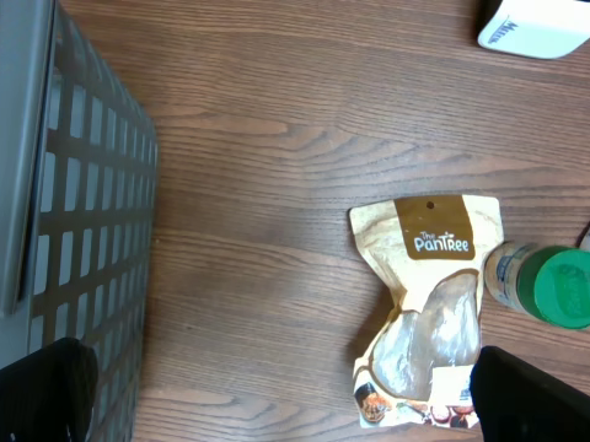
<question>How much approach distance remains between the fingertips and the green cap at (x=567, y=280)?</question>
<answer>~7.8in.</answer>
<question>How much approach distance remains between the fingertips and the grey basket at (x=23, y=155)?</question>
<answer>~2.1in.</answer>
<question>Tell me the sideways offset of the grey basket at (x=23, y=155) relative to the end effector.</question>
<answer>Left: 3.2in.</answer>
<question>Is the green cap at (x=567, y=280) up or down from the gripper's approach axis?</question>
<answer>Down.</answer>
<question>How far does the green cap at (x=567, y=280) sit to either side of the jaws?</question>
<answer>Right: 9.1in.</answer>
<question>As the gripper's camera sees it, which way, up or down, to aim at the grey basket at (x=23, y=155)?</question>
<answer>Up.</answer>
